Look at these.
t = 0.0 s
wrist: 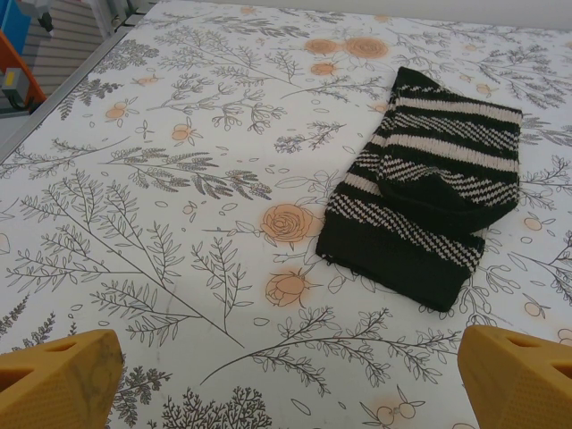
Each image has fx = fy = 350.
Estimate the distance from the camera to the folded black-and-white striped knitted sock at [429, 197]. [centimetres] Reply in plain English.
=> The photo places the folded black-and-white striped knitted sock at [429, 197] at a depth of 19.0 centimetres.
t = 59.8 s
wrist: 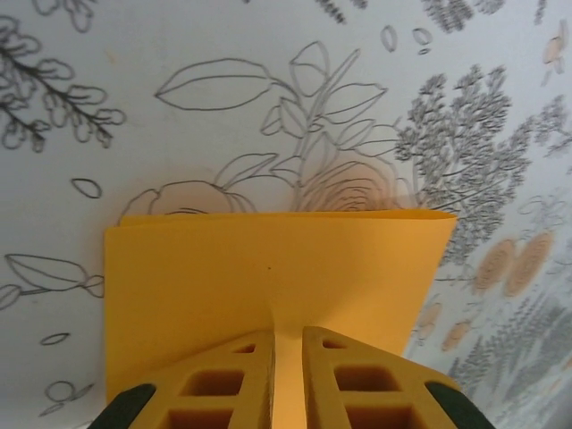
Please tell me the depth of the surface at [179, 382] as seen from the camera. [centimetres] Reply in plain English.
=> In camera coordinates, the surface at [179, 382] has a depth of 6.5 centimetres.
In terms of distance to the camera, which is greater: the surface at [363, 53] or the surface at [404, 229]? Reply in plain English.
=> Depth comparison of the surface at [363, 53] and the surface at [404, 229]: the farther is the surface at [404, 229].
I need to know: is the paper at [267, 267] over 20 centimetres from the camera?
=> no
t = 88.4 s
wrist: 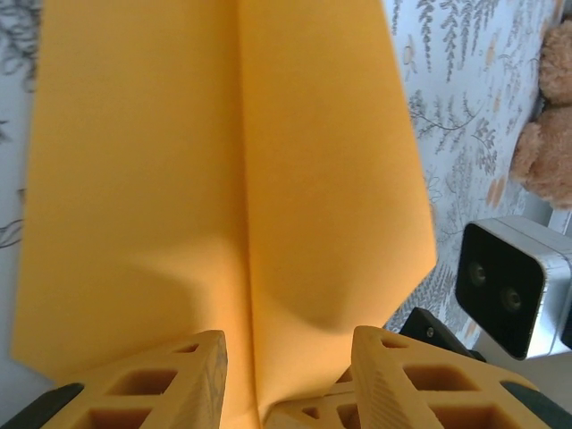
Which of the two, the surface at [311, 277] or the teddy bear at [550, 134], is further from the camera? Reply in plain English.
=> Comparing the teddy bear at [550, 134] and the surface at [311, 277], the more distant object is the teddy bear at [550, 134].
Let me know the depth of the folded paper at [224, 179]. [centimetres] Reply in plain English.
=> By my estimate, the folded paper at [224, 179] is 9.5 centimetres from the camera.
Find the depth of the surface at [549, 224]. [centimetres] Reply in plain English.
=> From the viewpoint of this photo, the surface at [549, 224] is 62.1 centimetres away.
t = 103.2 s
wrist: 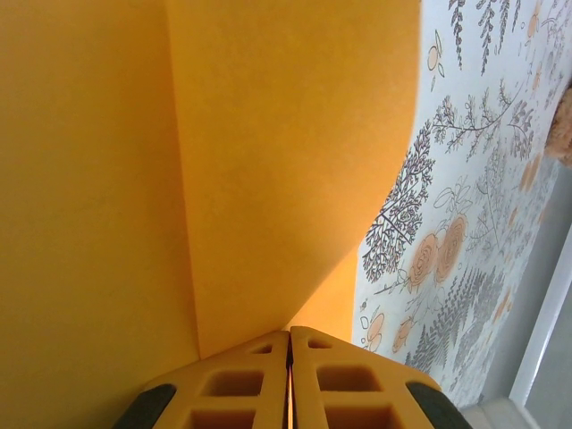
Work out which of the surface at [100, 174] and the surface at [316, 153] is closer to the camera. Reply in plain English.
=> Comparing how far the surface at [100, 174] and the surface at [316, 153] are from the camera, the nearer is the surface at [100, 174].
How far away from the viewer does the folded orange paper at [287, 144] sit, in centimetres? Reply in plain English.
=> In this image, the depth of the folded orange paper at [287, 144] is roughly 7.2 centimetres.
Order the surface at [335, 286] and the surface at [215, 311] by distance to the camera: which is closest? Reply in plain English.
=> Comparing how far the surface at [335, 286] and the surface at [215, 311] are from the camera, the nearer is the surface at [215, 311].
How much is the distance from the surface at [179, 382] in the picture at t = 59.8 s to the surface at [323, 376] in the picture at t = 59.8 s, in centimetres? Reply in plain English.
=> Between the surface at [179, 382] in the picture at t = 59.8 s and the surface at [323, 376] in the picture at t = 59.8 s, the distance is 2.7 centimetres.
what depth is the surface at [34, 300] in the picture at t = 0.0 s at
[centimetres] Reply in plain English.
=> From the lens, the surface at [34, 300] in the picture at t = 0.0 s is about 16.7 centimetres away.
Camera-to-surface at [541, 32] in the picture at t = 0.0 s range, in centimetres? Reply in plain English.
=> The surface at [541, 32] in the picture at t = 0.0 s is at a depth of 34.0 centimetres.
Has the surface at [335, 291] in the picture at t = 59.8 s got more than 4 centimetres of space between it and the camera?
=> yes
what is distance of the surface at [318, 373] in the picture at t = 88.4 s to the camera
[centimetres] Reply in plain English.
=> The photo places the surface at [318, 373] in the picture at t = 88.4 s at a depth of 12.3 centimetres.
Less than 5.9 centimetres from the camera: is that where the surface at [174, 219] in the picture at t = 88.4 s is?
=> no
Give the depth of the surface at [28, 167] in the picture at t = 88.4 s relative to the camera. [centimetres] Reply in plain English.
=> The surface at [28, 167] in the picture at t = 88.4 s has a depth from the camera of 6.2 centimetres.
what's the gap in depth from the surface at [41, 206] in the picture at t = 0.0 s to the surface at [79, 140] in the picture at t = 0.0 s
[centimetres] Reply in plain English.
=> Compared with the surface at [41, 206] in the picture at t = 0.0 s, the surface at [79, 140] in the picture at t = 0.0 s is farther from the lens by 3.6 centimetres.
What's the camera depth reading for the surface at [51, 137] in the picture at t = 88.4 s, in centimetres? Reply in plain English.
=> By my estimate, the surface at [51, 137] in the picture at t = 88.4 s is 6.3 centimetres from the camera.
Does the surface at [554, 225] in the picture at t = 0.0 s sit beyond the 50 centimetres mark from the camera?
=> no
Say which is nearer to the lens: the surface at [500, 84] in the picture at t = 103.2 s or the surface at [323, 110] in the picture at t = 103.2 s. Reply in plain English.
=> Between the surface at [323, 110] in the picture at t = 103.2 s and the surface at [500, 84] in the picture at t = 103.2 s, the nearer to the camera turns out to be the surface at [323, 110] in the picture at t = 103.2 s.
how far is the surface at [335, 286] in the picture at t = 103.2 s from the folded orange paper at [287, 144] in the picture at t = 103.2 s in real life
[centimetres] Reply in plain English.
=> Measured point to point, the folded orange paper at [287, 144] in the picture at t = 103.2 s and the surface at [335, 286] in the picture at t = 103.2 s are 5.2 centimetres apart.
